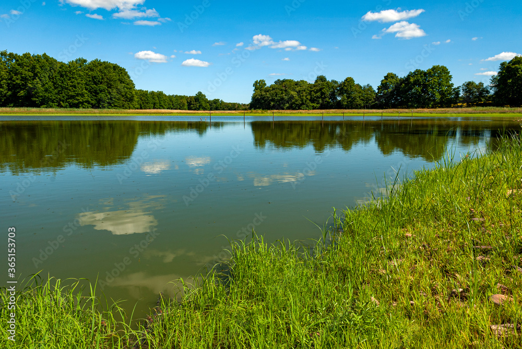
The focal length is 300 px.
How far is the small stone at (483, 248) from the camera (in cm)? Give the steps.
Edge pixels: (473, 247), (492, 247)
Real span ~ 29.0 cm
Span in pixels = 492 - 473 = 19 px
Distance from the camera = focal length * real span / span in pixels = 300 * 29.0 / 19 = 457.9 cm
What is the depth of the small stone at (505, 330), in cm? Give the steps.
Edge pixels: (491, 330), (520, 327)
Real span ~ 28.4 cm
Span in pixels = sqrt((520 - 491)**2 + (330 - 327)**2) = 29 px
Distance from the camera = focal length * real span / span in pixels = 300 * 28.4 / 29 = 293.8 cm
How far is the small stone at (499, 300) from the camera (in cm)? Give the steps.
Edge pixels: (489, 299), (513, 299)
Real span ~ 26.5 cm
Span in pixels = 513 - 489 = 24 px
Distance from the camera = focal length * real span / span in pixels = 300 * 26.5 / 24 = 331.2 cm
